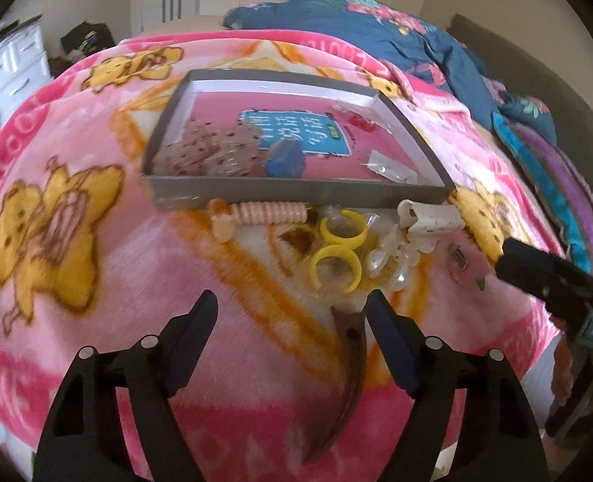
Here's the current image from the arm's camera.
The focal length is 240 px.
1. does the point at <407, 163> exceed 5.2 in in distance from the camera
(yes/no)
yes
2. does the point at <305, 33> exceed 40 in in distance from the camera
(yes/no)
no
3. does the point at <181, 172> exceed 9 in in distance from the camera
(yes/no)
no
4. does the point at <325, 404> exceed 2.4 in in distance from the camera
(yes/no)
yes
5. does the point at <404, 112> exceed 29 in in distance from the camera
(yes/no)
no
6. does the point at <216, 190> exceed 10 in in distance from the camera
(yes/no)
no
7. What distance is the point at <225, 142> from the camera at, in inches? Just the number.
7.4
